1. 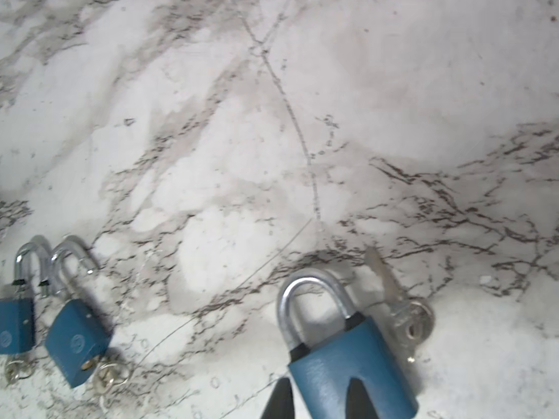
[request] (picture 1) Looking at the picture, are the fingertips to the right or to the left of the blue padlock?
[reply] right
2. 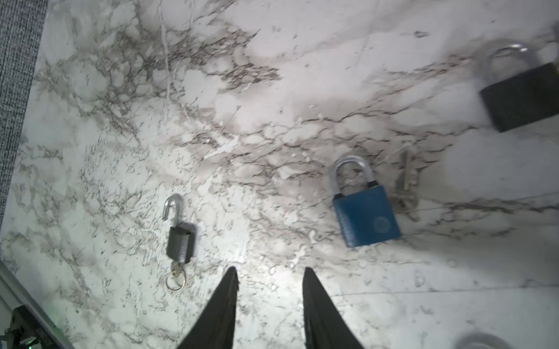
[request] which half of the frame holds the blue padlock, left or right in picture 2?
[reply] right
